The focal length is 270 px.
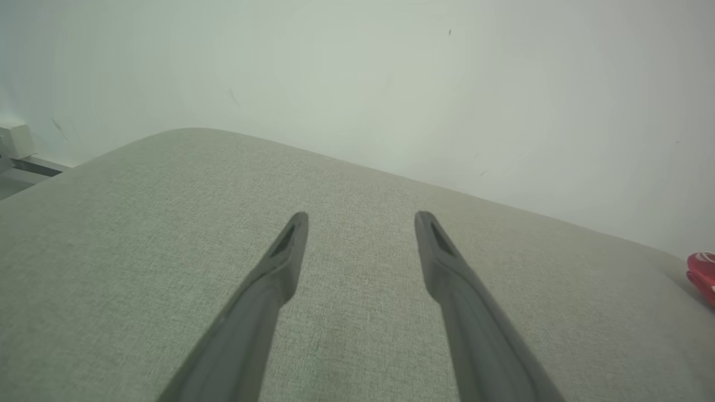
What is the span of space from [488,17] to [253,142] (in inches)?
18.40

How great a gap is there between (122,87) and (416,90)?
2.096ft

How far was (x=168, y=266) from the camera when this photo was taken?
20.5cm

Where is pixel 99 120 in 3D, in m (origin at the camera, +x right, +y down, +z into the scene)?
(-0.615, -0.219, 0.613)

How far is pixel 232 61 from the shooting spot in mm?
534

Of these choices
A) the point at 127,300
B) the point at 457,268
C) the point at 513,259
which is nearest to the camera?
the point at 457,268

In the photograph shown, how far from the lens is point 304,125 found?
58.9cm

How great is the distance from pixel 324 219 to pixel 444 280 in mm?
221

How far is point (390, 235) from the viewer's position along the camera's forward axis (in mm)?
291

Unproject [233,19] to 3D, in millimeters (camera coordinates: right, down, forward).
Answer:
(-237, -368, 498)

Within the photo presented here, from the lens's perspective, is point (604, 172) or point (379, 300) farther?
point (604, 172)

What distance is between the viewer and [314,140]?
60.4 cm

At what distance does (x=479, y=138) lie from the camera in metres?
0.579

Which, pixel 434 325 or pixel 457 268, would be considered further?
pixel 434 325

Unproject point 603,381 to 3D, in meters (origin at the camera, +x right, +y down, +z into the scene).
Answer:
(0.199, 0.137, 0.208)

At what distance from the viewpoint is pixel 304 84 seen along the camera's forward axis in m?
0.547

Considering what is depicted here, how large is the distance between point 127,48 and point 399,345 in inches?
29.52

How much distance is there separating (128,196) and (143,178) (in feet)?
0.121

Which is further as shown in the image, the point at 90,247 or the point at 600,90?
the point at 600,90

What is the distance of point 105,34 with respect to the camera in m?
0.521

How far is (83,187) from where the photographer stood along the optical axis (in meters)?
0.261

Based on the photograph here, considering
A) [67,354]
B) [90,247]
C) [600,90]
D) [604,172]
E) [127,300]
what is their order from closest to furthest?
[67,354] < [127,300] < [90,247] < [600,90] < [604,172]

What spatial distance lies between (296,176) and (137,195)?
17.1 centimetres
